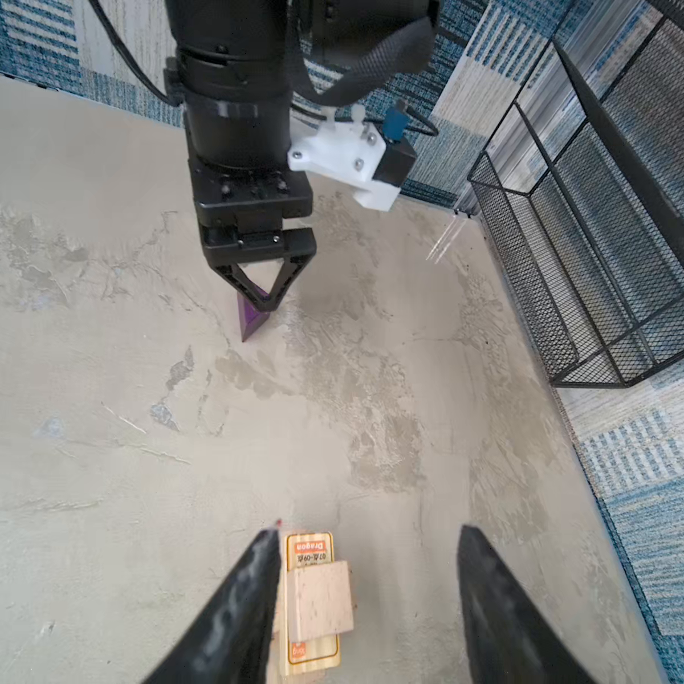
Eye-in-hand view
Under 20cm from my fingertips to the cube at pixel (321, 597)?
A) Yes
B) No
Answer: A
